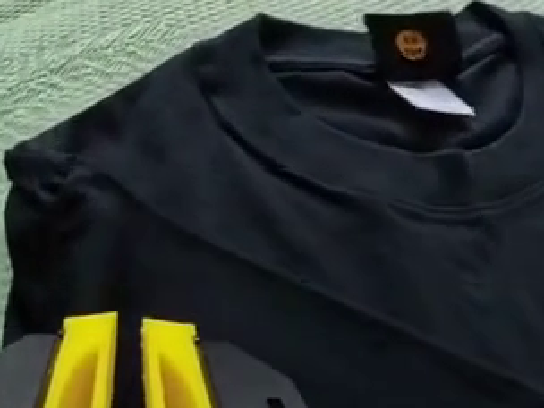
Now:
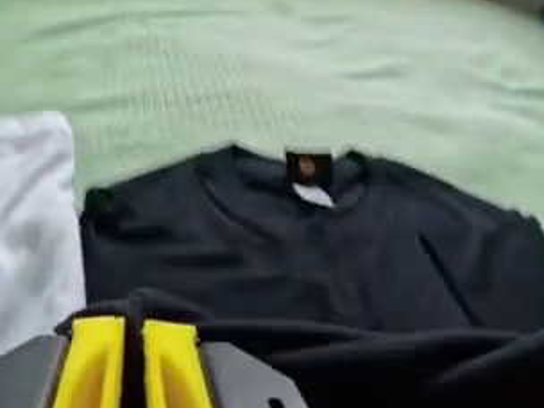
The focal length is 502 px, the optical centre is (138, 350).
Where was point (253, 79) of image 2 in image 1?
out of view
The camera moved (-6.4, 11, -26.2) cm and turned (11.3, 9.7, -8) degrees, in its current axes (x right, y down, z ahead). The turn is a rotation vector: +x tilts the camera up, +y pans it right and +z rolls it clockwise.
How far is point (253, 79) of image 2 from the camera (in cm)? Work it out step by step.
Match in image 1: out of view, so can't triangulate
Depth by eye: about 71.4 cm
